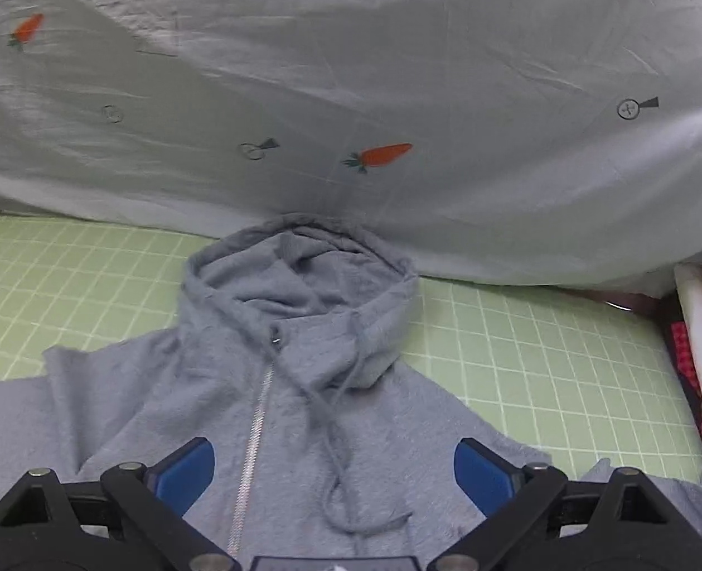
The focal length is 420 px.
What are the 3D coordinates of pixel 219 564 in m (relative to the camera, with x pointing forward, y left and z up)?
(0.054, 0.021, -0.044)

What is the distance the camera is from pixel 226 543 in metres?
0.24

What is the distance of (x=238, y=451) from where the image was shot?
0.966ft

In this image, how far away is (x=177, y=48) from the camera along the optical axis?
346 mm

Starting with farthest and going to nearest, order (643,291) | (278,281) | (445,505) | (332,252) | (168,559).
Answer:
(643,291) > (332,252) > (278,281) > (445,505) > (168,559)

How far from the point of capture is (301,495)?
0.28 m

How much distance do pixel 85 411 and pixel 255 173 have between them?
0.32m

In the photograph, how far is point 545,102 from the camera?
35.4 centimetres

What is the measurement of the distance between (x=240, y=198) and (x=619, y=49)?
0.46 m

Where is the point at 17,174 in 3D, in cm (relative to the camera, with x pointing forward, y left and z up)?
(47.6, 50.7, 19.7)

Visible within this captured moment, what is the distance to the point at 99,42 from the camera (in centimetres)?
34.2

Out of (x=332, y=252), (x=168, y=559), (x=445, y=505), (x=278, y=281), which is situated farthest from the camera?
(x=332, y=252)

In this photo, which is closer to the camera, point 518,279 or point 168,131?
point 168,131

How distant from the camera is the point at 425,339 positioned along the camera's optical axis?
0.45 meters

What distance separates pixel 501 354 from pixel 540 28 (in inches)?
13.79

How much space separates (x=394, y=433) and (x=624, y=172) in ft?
1.22

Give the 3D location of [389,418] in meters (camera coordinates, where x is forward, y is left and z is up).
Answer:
(0.352, -0.034, -0.116)

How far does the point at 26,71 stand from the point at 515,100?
0.58m

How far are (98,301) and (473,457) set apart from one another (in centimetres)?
42.9

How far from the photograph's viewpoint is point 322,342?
0.37m

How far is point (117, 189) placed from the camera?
1.636 ft

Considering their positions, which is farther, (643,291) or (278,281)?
(643,291)

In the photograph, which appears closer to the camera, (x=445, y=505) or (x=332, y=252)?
(x=445, y=505)
